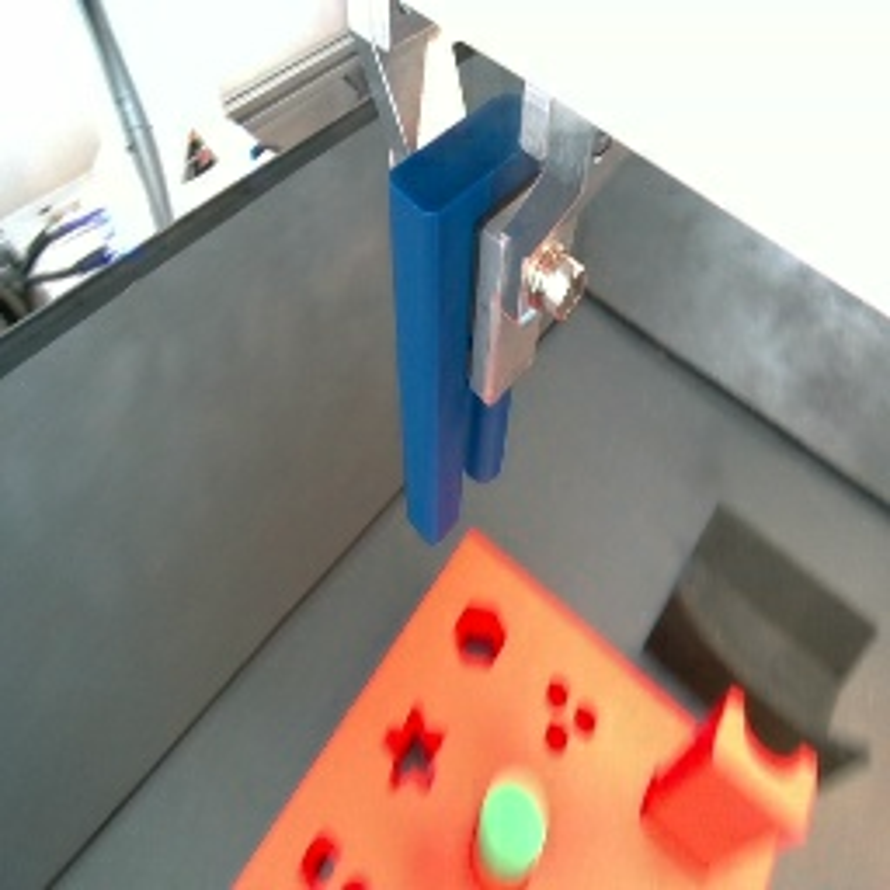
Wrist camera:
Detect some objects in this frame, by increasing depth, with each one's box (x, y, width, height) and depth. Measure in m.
- red plastic block: [643, 688, 174, 178]; 0.243 m
- red board with holes: [236, 532, 578, 358]; 0.351 m
- dark gray curved block: [647, 508, 229, 271]; 0.416 m

